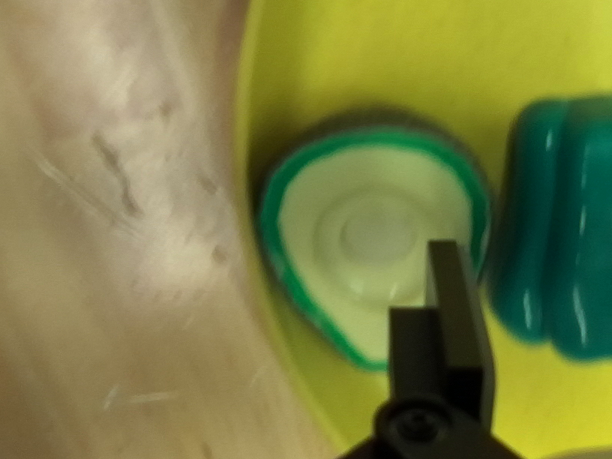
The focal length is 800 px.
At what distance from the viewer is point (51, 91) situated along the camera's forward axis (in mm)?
187

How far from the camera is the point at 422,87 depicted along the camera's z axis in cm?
17.6

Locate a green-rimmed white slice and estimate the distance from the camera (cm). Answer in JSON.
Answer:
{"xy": [328, 214], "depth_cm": 16.6}

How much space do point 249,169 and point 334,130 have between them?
1.9 centimetres

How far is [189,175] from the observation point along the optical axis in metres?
0.193

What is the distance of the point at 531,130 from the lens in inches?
6.54

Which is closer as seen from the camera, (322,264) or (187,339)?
(322,264)

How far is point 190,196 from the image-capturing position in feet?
0.638

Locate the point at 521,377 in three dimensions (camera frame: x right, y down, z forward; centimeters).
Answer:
(5.7, 3.9, 20.5)

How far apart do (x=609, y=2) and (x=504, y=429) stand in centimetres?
11.3

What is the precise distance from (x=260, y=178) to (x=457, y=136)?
0.046 metres

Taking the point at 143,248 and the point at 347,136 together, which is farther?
the point at 143,248

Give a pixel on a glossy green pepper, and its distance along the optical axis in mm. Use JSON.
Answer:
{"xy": [600, 222], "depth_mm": 159}

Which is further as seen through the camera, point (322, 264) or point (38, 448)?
point (38, 448)

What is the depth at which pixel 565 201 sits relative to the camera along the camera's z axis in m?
0.161

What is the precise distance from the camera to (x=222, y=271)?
202mm

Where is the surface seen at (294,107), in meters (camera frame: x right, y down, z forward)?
(-0.002, -0.026, 0.175)

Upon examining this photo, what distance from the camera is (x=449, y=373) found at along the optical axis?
0.347 feet

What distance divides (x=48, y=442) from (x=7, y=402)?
0.65 inches
